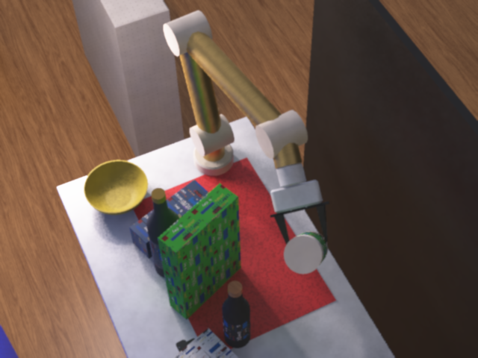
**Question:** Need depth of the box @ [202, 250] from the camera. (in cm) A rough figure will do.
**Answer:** 183 cm.

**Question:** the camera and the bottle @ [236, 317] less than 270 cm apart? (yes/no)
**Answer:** yes

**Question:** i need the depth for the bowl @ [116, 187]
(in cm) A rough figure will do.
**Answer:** It's about 220 cm away.

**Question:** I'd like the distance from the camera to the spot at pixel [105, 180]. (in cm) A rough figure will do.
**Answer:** That's 220 cm.

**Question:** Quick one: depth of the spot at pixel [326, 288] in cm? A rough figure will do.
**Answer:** The camera is 202 cm from the spot at pixel [326, 288].

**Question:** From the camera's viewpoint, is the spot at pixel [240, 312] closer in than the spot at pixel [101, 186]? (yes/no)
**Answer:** yes

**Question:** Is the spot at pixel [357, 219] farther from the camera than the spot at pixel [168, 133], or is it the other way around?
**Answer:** The spot at pixel [168, 133], by depth.

